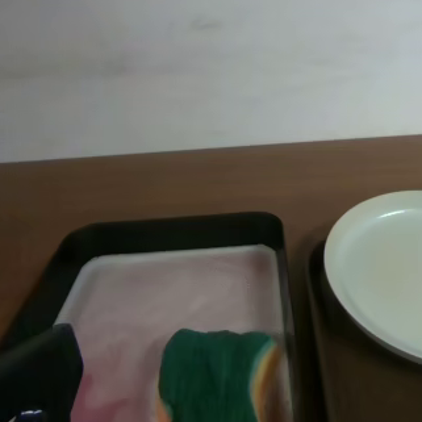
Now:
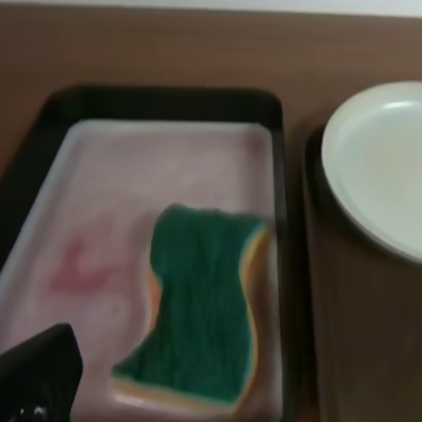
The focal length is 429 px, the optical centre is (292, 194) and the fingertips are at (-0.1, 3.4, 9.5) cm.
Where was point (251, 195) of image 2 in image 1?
[259, 313]
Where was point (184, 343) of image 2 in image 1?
out of view
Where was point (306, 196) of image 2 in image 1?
[314, 309]
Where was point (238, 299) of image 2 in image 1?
[250, 421]
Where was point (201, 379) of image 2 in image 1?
out of view
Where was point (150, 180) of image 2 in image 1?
[159, 308]
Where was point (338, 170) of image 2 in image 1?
[343, 281]
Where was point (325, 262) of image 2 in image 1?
[339, 376]
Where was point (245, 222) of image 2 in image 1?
[253, 341]
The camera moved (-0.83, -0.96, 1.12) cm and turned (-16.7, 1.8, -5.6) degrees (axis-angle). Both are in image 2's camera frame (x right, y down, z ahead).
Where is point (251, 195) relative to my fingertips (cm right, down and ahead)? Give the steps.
Match in image 1: (259, 313)
Lens distortion: small, but the shift is too small to rely on once the turn is undone
Depth ~ 32.4 cm
Right of the camera = (x - centre x) * depth / focal length = (251 - 292) * 32.4 / 429 = -3.1 cm
Down from the camera = (y - centre y) * depth / focal length = (195 - 194) * 32.4 / 429 = 0.1 cm
From the fingertips = (right, down, depth) - fingertips = (-3.1, 0.1, 32.4) - (-0.1, 3.4, 9.5) = (-3.0, -3.3, 22.9) cm
Would the fingertips close on that exact spot? no
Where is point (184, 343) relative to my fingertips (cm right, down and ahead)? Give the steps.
Match in image 1: out of view, so can't triangulate
Depth ~ 21.8 cm
Right of the camera = (x - centre x) * depth / focal length = (184 - 292) * 21.8 / 429 = -5.5 cm
Down from the camera = (y - centre y) * depth / focal length = (343 - 194) * 21.8 / 429 = 7.6 cm
From the fingertips = (right, down, depth) - fingertips = (-5.5, 7.6, 21.8) - (-0.1, 3.4, 9.5) = (-5.4, 4.2, 12.3) cm
Would the fingertips close on that exact spot? no
